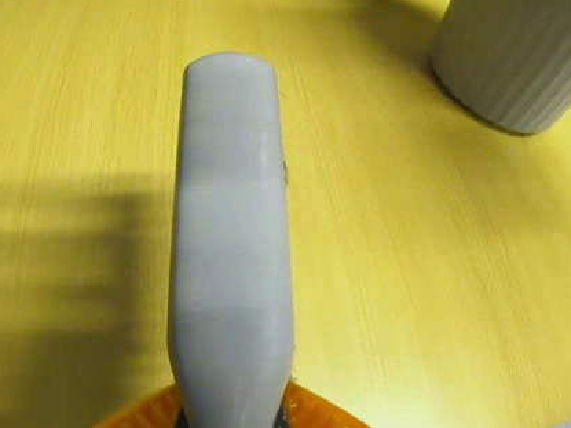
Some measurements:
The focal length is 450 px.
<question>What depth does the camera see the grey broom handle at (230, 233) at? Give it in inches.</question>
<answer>4.8</answer>
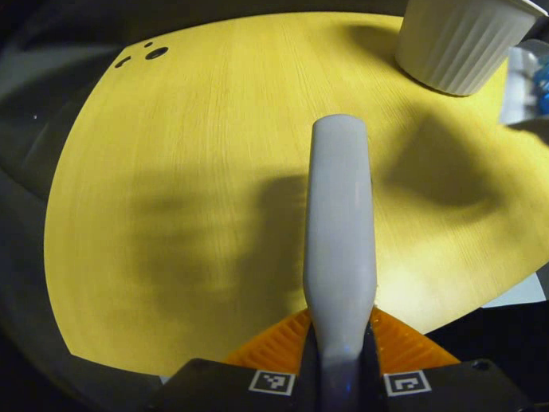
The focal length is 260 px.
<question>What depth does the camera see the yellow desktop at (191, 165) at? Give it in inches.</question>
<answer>12.1</answer>
